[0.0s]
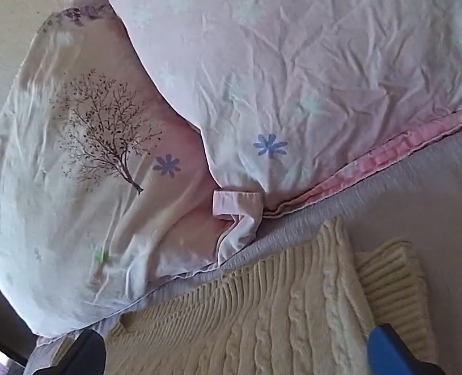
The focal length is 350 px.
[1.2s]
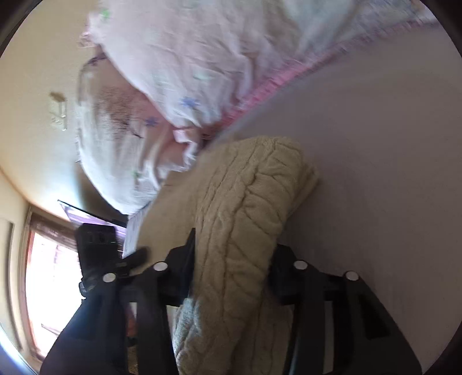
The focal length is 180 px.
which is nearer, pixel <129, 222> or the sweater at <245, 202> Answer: The sweater at <245, 202>
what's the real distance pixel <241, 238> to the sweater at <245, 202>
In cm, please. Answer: 1.9 cm
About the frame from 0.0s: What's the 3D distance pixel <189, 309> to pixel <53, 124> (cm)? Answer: 24.9 cm
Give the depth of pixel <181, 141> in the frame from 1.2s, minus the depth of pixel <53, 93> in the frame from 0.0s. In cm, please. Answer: -6.6 cm
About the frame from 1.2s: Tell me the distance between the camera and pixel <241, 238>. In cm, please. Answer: 8.4 cm
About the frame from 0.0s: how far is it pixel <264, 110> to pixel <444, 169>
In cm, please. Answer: 13.8 cm
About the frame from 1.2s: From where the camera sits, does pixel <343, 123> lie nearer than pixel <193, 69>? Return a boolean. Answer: True
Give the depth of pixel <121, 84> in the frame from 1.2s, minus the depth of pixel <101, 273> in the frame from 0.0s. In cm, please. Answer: -15.4 cm
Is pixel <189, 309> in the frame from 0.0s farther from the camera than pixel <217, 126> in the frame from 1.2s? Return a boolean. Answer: True
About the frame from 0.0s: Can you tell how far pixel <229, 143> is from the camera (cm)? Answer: 28.8 cm
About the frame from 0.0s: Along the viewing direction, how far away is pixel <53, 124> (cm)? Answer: 35.3 cm
